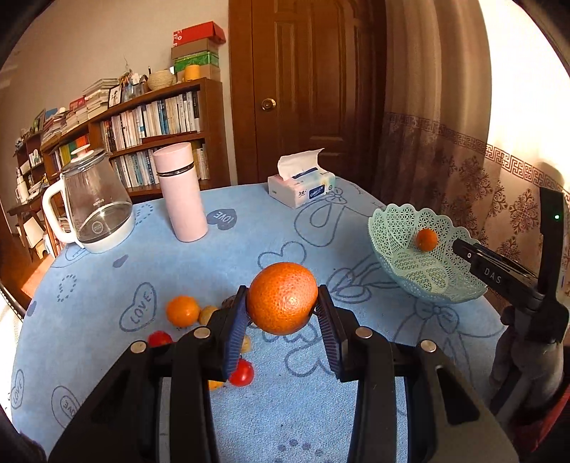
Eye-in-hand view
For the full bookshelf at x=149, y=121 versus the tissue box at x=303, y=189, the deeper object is the full bookshelf.
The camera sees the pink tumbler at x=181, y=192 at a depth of 312 mm.
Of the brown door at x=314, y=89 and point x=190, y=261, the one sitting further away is the brown door at x=314, y=89.
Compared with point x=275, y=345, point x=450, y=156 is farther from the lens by 432 mm.
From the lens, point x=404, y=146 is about 743 mm away.
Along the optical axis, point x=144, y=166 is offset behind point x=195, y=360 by 979 mm.
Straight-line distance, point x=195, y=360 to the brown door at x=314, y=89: 1215 mm.
